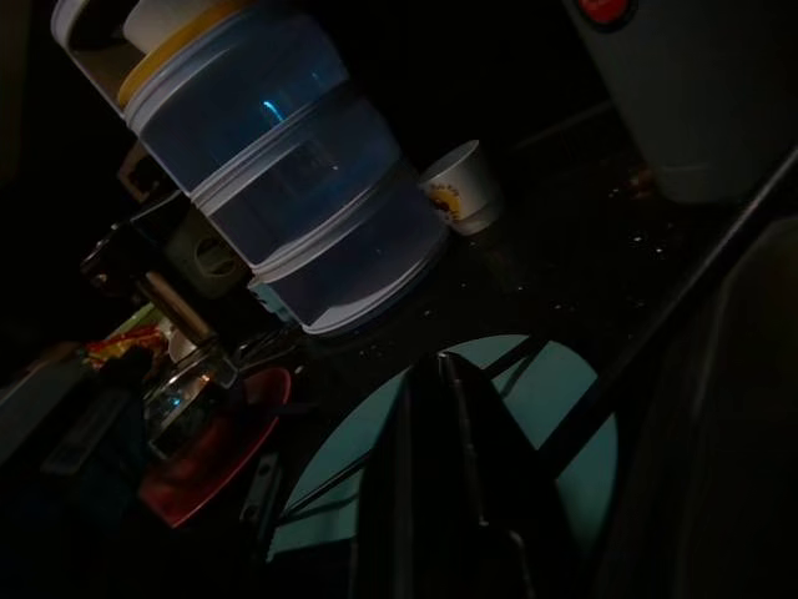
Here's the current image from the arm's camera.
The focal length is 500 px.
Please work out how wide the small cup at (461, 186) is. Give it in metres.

0.068 metres

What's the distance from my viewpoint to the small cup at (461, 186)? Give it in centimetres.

54.4 centimetres

